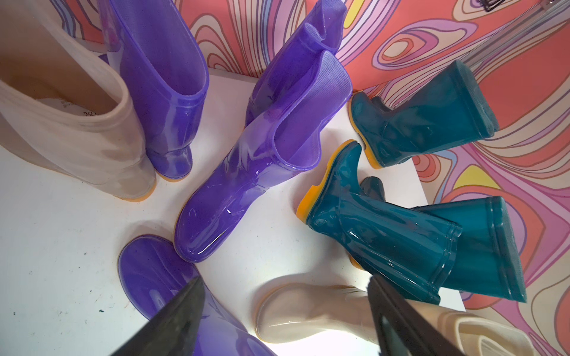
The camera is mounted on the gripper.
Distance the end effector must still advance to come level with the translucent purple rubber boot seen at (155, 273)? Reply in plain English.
The approach depth from the fingertips to the translucent purple rubber boot seen at (155, 273) is about 4.8 inches.
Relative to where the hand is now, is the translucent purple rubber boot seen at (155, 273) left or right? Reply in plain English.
The translucent purple rubber boot seen at (155, 273) lies to the gripper's left.
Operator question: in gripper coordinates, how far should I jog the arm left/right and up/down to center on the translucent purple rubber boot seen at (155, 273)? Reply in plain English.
To line the gripper up with the translucent purple rubber boot seen at (155, 273) in its own frame, it should move 7.0 inches left and 5.8 inches down.
